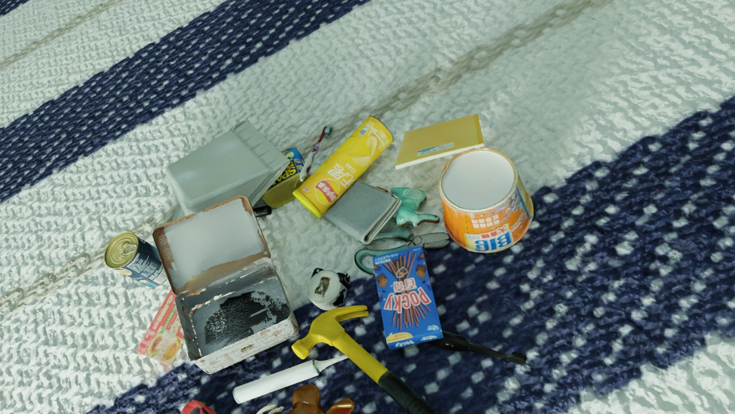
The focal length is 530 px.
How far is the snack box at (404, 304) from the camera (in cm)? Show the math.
Endpoints: (394, 251), (417, 344)
Physical size ≈ 14.9 cm
Size in pixels = √((417 - 394)² + (344 - 251)²) = 96 px
Distance from the camera = focal length × physical size / size in pixels = 530 × 14.9 / 96 = 82.3 cm
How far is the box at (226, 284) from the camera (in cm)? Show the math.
Endpoints: (193, 213), (248, 357)
Physical size ≈ 26.6 cm
Size in pixels = √((248 - 193)² + (357 - 213)²) = 154 px
Distance from the camera = focal length × physical size / size in pixels = 530 × 26.6 / 154 = 91.5 cm
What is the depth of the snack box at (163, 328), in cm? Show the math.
Endpoints: (175, 294), (140, 354)
Physical size ≈ 12.5 cm
Size in pixels = √((175 - 140)² + (354 - 294)²) = 69 px
Distance from the camera = focal length × physical size / size in pixels = 530 × 12.5 / 69 = 96.0 cm
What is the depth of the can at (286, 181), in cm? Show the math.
Endpoints: (298, 151), (272, 208)
Physical size ≈ 12.5 cm
Size in pixels = √((298 - 272)² + (208 - 151)²) = 63 px
Distance from the camera = focal length × physical size / size in pixels = 530 × 12.5 / 63 = 105.2 cm
